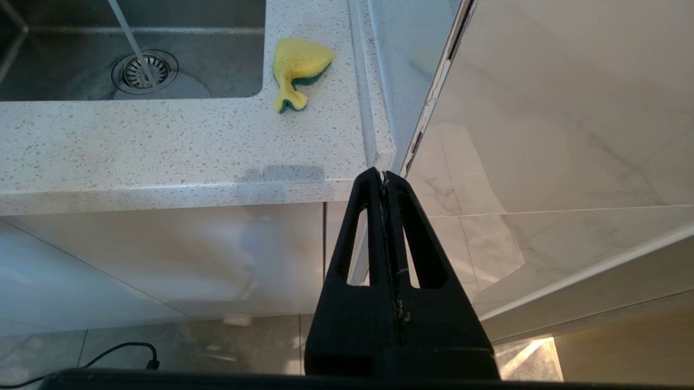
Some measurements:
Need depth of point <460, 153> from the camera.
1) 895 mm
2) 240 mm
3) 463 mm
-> 2
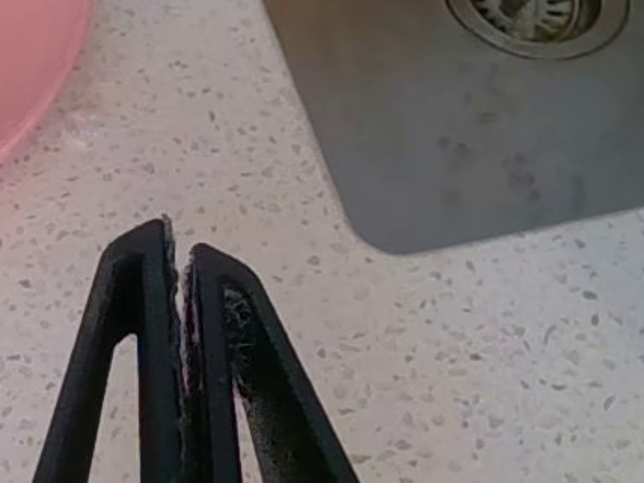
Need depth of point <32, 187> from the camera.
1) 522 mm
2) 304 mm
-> 2
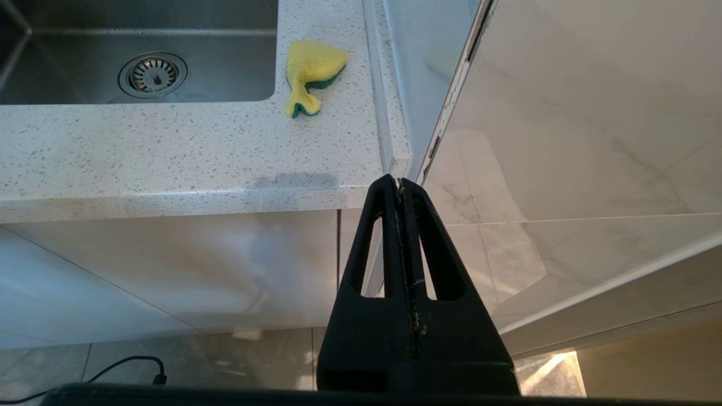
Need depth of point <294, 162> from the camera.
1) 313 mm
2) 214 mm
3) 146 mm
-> 1
